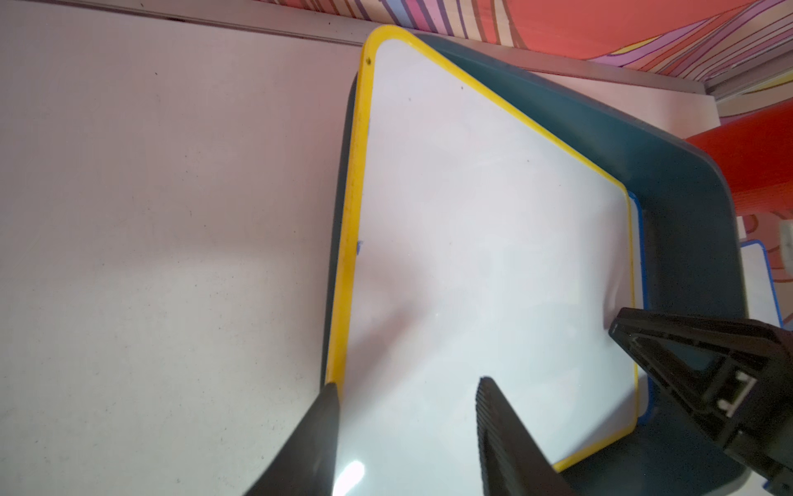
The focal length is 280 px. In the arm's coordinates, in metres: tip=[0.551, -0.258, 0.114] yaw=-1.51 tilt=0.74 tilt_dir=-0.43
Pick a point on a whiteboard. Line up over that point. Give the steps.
Whiteboard: pixel (485, 250)
Going straight down, the gripper lands at: (375, 382)
Offset right in the image ≈ 0.062 m
Offset up in the image ≈ 0.055 m
Image right, in the arm's axes = (cos(yaw), sin(yaw)) = (cos(-1.51), sin(-1.51)) = (0.061, -0.998)
Image up, in the arm's axes = (-sin(yaw), cos(yaw)) = (0.998, 0.061)
Move = offset right * image right + offset up * image up = 0.062 * (0.061, -0.998) + 0.055 * (0.998, 0.061) = (0.059, -0.059) m
Goal = tip + move = (0.551, -0.258) + (0.059, -0.059) = (0.610, -0.317) m
Length of the move = sqrt(0.059^2 + (-0.059)^2) = 0.083 m
Already lined up (within 0.02 m)? 0.083 >= 0.02, so no
